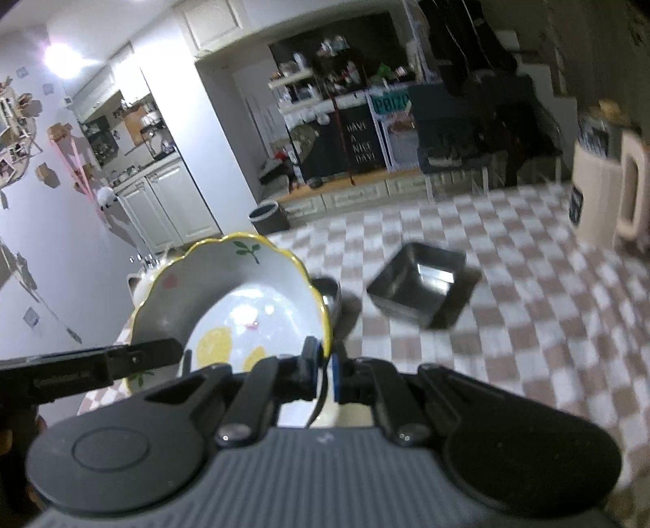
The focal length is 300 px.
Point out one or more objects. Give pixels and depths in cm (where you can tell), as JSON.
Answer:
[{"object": "handle", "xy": [629, 229]}, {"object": "square steel dish", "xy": [423, 284], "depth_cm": 44.6}, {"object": "round steel bowl", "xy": [327, 291]}]

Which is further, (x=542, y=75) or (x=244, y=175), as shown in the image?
(x=244, y=175)

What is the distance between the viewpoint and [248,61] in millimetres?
1843

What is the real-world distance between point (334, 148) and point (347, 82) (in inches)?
18.99

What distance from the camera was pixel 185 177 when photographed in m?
2.112

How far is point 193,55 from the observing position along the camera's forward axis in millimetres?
1449

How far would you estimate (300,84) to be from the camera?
5.642 ft

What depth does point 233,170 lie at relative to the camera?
204.3 centimetres

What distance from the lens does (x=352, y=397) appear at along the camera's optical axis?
96 mm

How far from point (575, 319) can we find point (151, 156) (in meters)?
2.973

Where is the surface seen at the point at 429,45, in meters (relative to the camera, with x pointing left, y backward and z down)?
(-0.594, -1.305, -1.372)

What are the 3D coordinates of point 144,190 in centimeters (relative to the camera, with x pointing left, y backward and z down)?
(160.8, -221.9, -78.2)

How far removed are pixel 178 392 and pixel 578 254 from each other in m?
0.540

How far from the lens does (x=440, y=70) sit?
1.346 m

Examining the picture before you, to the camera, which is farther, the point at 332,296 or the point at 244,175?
the point at 244,175

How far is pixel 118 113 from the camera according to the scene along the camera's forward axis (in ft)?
6.873

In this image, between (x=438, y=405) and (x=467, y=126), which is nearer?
(x=438, y=405)

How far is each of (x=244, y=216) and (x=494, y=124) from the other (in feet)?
6.231
